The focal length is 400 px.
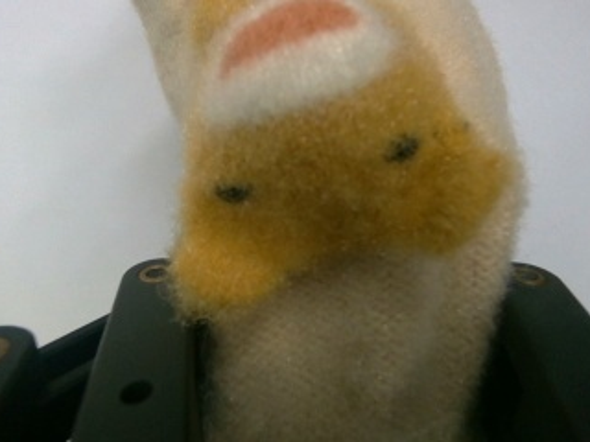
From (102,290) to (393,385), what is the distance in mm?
132

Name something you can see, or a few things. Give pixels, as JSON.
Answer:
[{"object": "sock", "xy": [345, 212]}]

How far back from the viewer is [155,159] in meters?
0.173

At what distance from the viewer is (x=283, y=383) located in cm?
6.6

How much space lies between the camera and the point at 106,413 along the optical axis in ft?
0.169

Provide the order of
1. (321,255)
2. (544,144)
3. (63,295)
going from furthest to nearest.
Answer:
(544,144) > (63,295) > (321,255)

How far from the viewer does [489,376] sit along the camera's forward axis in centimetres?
7.2

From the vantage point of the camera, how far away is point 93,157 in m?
0.172

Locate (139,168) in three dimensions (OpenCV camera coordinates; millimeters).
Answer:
(-67, -23, 172)

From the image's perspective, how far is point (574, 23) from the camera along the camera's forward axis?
193 mm

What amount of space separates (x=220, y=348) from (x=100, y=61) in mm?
168

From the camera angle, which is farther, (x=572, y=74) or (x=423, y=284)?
(x=572, y=74)

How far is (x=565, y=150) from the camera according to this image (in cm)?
17.9

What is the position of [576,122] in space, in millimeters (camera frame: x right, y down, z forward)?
(128, -45, 182)

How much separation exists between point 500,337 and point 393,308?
0.90 inches

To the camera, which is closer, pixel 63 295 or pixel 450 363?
pixel 450 363

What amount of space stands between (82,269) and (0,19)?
0.128 meters

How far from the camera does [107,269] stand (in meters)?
0.162
